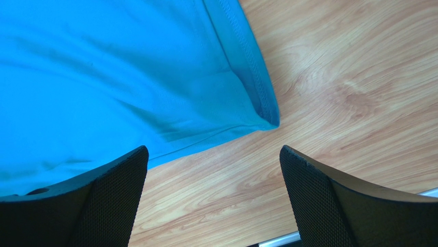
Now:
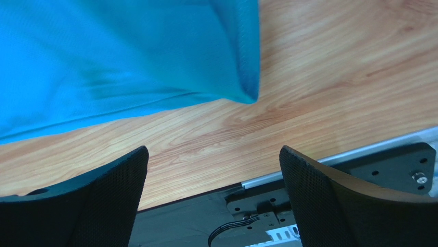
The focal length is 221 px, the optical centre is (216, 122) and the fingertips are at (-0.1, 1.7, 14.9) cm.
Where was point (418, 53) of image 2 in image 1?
[375, 131]
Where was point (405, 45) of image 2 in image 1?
[361, 126]
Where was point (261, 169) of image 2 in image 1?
[274, 230]
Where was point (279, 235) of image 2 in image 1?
out of view
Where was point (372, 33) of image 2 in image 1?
[332, 120]
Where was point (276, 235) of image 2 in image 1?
out of view
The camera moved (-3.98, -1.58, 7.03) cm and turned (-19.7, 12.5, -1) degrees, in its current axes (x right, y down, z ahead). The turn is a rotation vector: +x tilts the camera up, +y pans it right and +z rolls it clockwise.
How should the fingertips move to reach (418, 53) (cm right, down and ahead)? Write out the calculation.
Same point in image 1: (375, 131)
Lens distortion: small
Without the rotation = (375, 131) rotated by (19.7, -12.5, 1) degrees = (316, 58)
Shift in x = 316 - 418 = -102 px
Pixels from centre = 316 - 216 = 100 px
Depth = (focal length × move right - pixels from centre × move ahead) / shift = (221 × (-3.98) - 100 × 7.03) / (-102) = (-879.58 - 703) / (-102) = -1582.58 / (-102) = 15.5 cm
Right of the camera = (x - centre x) × depth / focal length = (418 - 216) × 15.5 / 221 = 14.2 cm
Down from the camera = (y - centre y) × depth / focal length = (53 - 122) × 15.5 / 221 = -4.8 cm
From the fingertips = (right, down, depth) - fingertips = (14.2, -4.8, 15.5) - (-0.1, 1.7, 14.9) = (14.3, -6.5, 0.6) cm
If I closed now, would that point be between the fingertips? no
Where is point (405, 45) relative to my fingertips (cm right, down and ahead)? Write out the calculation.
Same point in image 1: (361, 126)
Lens distortion: small
Without the rotation = (361, 126) rotated by (19.7, -12.5, 1) degrees = (305, 53)
Shift in x = 305 - 405 = -100 px
Pixels from centre = 305 - 216 = 89 px
Depth = (focal length × move right - pixels from centre × move ahead) / shift = (221 × (-3.98) - 89 × 7.03) / (-100) = (-879.58 - 625.67) / (-100) = -1505.25 / (-100) = 15.1 cm
Right of the camera ≈ 13.1 cm
Down from the camera ≈ -5.4 cm
From the fingertips = (right, down, depth) - fingertips = (13.1, -5.4, 15.1) - (-0.1, 1.7, 14.9) = (13.2, -7.1, 0.2) cm
If I closed now, would that point be between the fingertips? no
